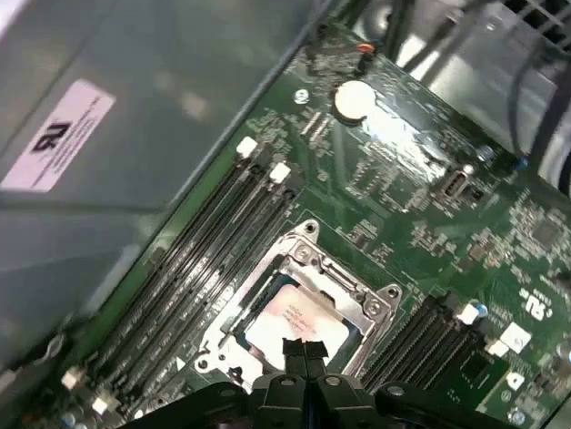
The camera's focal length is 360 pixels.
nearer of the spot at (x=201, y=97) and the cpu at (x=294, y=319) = spot at (x=201, y=97)
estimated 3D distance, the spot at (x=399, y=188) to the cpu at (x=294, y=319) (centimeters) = 8.9
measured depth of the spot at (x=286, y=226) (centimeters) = 19.4
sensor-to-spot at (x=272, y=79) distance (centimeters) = 19.1
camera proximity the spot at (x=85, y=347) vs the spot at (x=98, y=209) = spot at (x=98, y=209)
